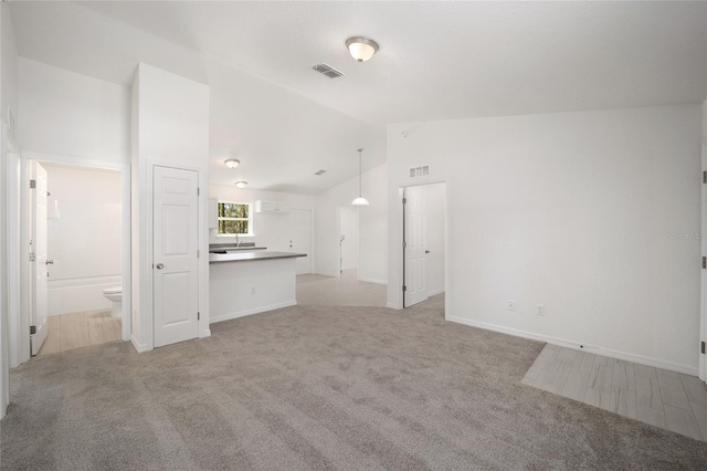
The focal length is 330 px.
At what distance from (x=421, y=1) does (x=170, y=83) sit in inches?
114

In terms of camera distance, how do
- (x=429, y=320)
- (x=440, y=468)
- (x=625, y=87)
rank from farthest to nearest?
(x=429, y=320) > (x=625, y=87) > (x=440, y=468)

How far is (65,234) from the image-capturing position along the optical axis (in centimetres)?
513

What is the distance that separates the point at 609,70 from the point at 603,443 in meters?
2.73

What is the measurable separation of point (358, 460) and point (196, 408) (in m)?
1.29

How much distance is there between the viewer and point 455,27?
7.82 ft

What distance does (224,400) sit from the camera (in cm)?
249

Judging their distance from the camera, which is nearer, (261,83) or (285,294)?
(261,83)

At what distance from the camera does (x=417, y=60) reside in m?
2.92

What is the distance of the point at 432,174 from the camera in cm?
490

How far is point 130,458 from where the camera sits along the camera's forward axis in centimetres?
186

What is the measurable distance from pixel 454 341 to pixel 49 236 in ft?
20.0

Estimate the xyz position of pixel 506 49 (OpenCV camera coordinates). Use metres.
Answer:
(1.20, -1.45, 2.56)

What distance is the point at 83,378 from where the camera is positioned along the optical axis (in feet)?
9.42

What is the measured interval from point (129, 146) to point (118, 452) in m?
3.27

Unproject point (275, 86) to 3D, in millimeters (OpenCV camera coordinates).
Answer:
(-995, -1898, 4188)

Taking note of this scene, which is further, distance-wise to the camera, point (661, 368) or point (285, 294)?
point (285, 294)

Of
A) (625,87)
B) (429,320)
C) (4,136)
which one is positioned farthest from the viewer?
(429,320)

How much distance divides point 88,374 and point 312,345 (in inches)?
80.6

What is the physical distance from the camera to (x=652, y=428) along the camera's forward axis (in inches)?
86.1

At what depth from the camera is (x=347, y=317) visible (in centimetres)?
482

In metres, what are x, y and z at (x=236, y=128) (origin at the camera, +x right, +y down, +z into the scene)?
(-1.83, -1.67, 5.14)
